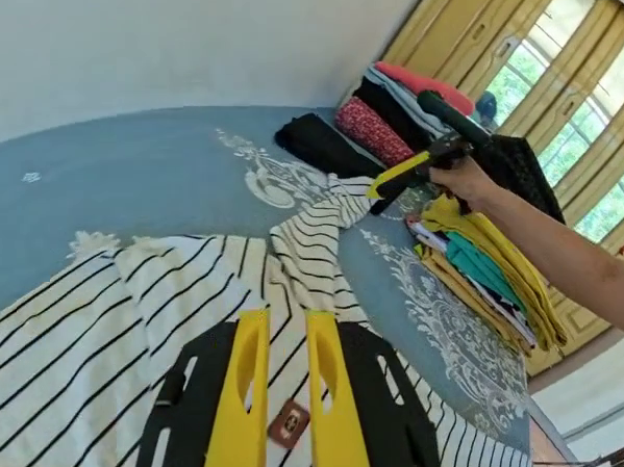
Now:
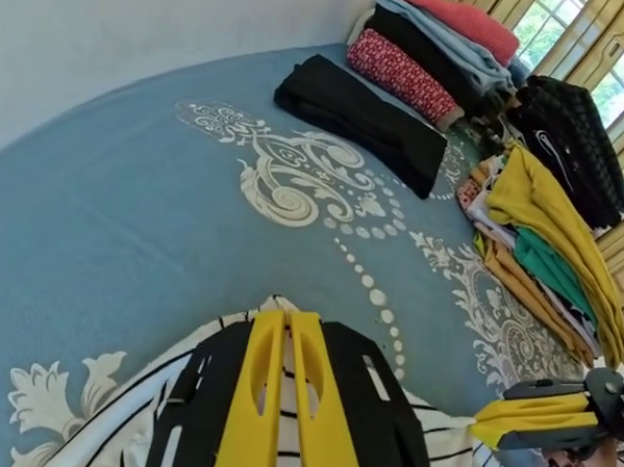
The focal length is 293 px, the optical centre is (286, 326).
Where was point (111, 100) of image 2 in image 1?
[161, 114]
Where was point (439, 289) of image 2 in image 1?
[379, 265]
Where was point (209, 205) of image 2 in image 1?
[224, 185]
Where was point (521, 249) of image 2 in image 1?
[452, 251]
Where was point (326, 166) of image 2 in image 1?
[304, 183]
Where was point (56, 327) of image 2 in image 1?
[118, 217]
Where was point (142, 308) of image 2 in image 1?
[176, 221]
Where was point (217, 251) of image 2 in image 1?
[226, 207]
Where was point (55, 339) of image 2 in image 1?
[116, 222]
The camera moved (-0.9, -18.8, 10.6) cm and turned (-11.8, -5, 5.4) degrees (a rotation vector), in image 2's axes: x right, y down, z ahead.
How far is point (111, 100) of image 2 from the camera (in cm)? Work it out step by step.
Same point in image 1: (161, 114)
Lens distortion: too large to triangulate
Depth by eye ≈ 33.6 cm
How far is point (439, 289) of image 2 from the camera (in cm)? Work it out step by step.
Same point in image 1: (379, 265)
Lens distortion: too large to triangulate
Depth by eye ≈ 37.1 cm
